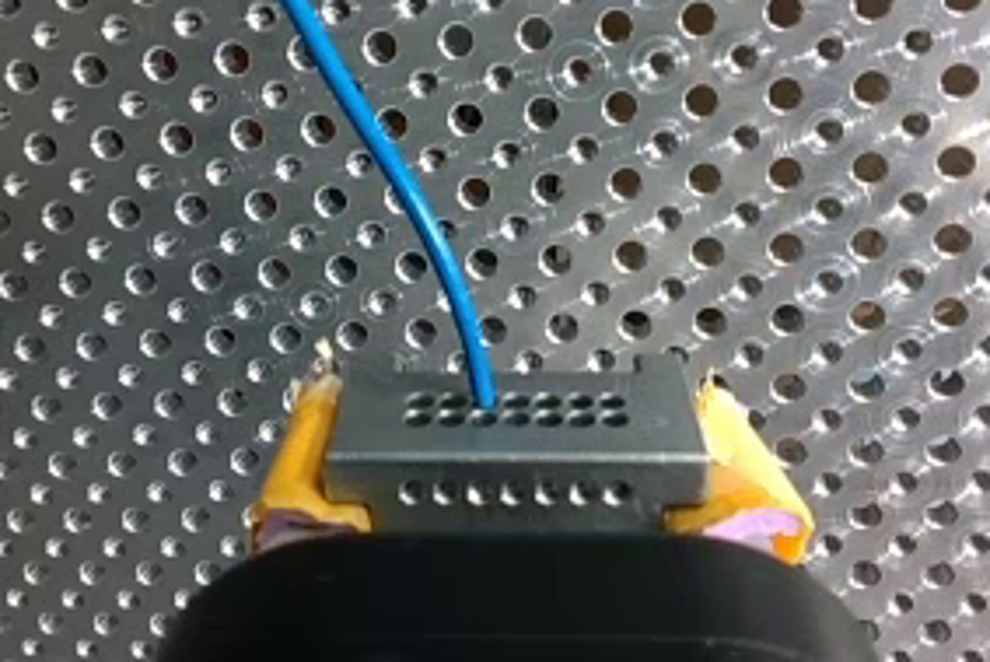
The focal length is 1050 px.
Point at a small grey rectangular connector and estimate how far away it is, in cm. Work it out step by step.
Pixel: (582, 460)
Endpoints: (330, 444), (704, 444)
Span in pixels = 704 - 330 = 374 px
Actual span: about 4.3 cm
Depth = focal length * actual span / span in pixels = 1050 * 4.3 / 374 = 12.1 cm
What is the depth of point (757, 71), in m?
0.259
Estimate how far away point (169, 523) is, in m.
0.332
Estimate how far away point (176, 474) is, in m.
0.325
